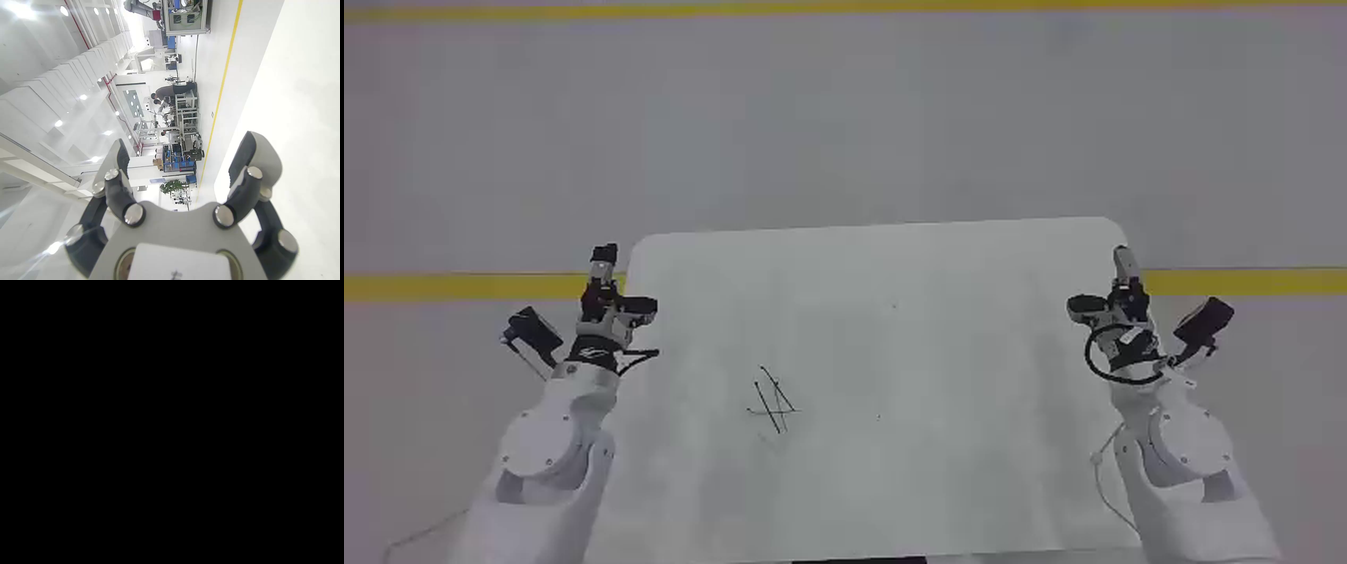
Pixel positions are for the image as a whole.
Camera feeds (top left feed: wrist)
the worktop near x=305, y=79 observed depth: 20 cm
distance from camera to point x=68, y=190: 453 cm
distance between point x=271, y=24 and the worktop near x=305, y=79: 130 cm
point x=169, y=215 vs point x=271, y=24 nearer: point x=169, y=215
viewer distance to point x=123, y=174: 8 cm
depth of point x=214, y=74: 244 cm
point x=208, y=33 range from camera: 251 cm
